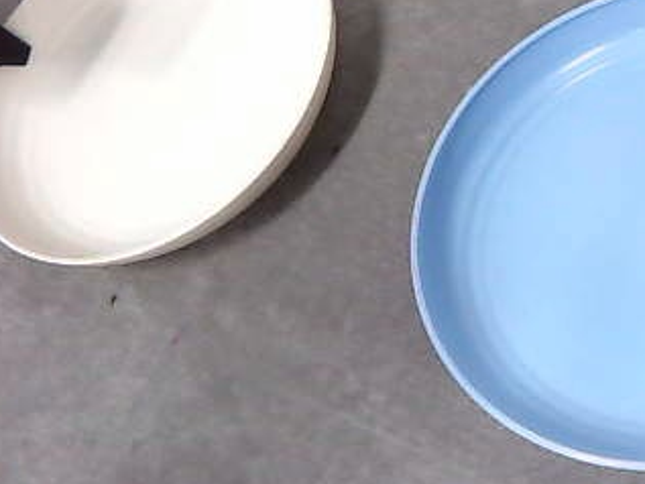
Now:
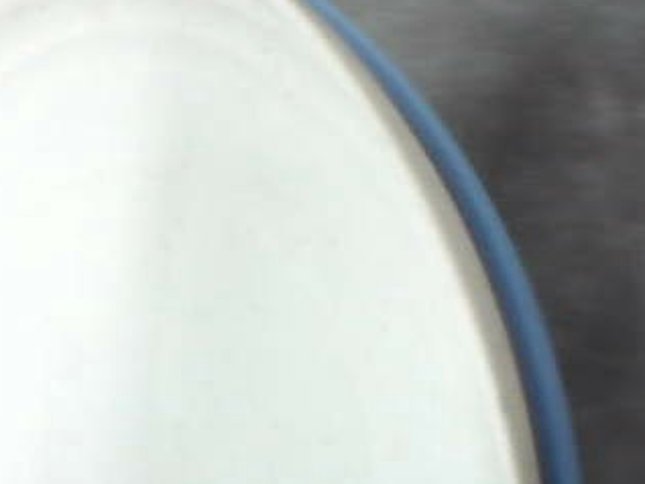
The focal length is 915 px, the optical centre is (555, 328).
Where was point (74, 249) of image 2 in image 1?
out of view
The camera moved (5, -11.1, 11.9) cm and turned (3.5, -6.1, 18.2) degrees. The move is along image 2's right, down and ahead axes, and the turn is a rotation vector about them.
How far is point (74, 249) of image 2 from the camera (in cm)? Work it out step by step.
In image 1: out of view, so can't triangulate
Depth ≈ 17.7 cm
